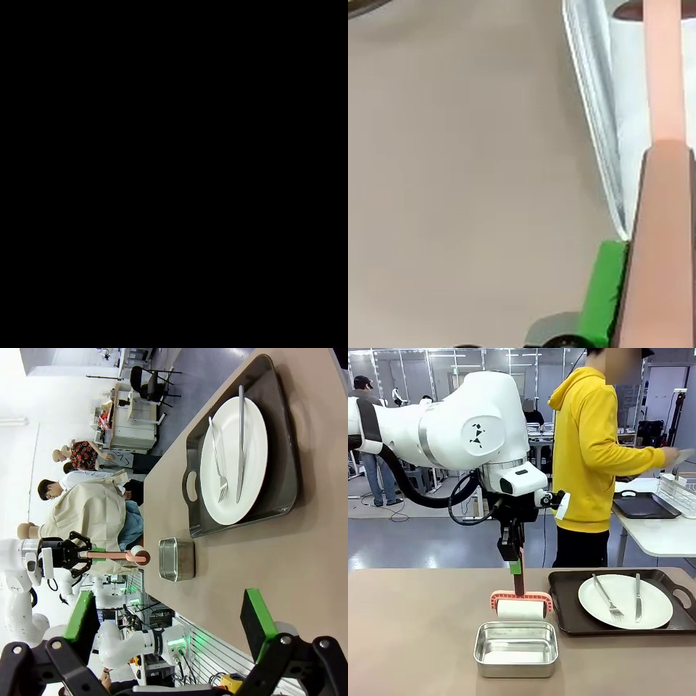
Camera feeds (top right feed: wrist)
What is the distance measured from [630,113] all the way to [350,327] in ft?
1.308

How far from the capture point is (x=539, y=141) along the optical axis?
40.7 centimetres

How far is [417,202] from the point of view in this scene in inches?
17.67

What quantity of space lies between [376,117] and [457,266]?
0.418 ft

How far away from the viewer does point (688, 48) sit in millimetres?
189

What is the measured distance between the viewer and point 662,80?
17.8cm

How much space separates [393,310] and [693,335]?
1.377ft

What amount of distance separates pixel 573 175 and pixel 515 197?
0.046 m

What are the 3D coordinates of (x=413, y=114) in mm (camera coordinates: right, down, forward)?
(-78, -41, 423)

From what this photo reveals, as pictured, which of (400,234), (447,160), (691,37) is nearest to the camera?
(691,37)

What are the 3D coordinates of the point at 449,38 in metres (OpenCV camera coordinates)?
(-0.051, -0.089, 0.396)

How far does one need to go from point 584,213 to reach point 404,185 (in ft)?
0.445

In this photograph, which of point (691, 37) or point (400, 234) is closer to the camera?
point (691, 37)

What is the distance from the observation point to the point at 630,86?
204 millimetres

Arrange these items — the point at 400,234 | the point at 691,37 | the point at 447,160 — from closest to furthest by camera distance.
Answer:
the point at 691,37 → the point at 447,160 → the point at 400,234

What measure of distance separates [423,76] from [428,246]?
0.435 ft

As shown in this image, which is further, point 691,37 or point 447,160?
point 447,160

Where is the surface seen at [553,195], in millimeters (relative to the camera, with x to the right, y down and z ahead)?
(21, 15, 420)

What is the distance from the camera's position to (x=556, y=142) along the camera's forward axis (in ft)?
1.327

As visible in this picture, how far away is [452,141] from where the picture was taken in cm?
42.3

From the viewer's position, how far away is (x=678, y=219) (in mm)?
143

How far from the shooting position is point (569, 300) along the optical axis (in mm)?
451
